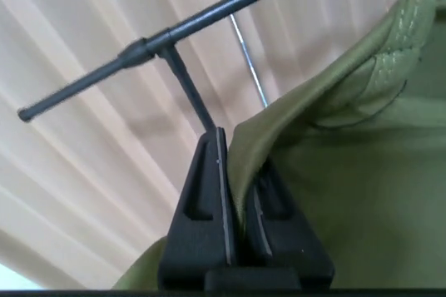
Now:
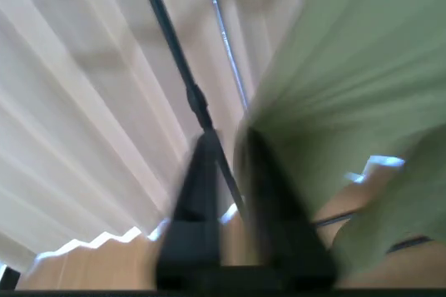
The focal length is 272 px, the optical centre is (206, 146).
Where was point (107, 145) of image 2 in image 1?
[158, 195]
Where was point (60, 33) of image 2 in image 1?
[119, 108]
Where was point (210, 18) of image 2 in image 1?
[249, 86]
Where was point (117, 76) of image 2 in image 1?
[167, 138]
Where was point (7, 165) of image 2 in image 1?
[74, 212]
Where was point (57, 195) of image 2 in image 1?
[114, 239]
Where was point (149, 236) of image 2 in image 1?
hidden
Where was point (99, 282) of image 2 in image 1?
out of view
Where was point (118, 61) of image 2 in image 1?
[167, 126]
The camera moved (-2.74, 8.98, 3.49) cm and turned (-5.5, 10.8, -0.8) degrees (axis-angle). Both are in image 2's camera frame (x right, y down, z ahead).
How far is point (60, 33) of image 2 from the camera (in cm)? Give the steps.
In image 1: (119, 108)
Lens distortion: small
Corrected for the turn = (119, 108) rotated by (5.5, -10.8, 0.8) degrees = (56, 75)
Parallax in y = 75 - 33 = 42 px
Pixels from centre = 75 - 146 = -71 px
Depth = (focal length * move down - pixels from centre * move ahead) / parallax = (272 * 8.98 - (-71) * 3.49) / 42 = (2442.56 - (-247.79)) / 42 = 2690.35 / 42 = 64.1 cm
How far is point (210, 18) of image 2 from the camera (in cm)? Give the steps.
In image 1: (249, 86)
Lens distortion: small
Corrected for the turn = (249, 86) rotated by (5.5, -10.8, 0.8) degrees = (199, 59)
Parallax in y = 59 - 18 = 41 px
Pixels from centre = 59 - 146 = -87 px
Depth = (focal length * move down - pixels from centre * move ahead) / parallax = (272 * 8.98 - (-87) * 3.49) / 41 = (2442.56 - (-303.63)) / 41 = 2746.19 / 41 = 67.0 cm
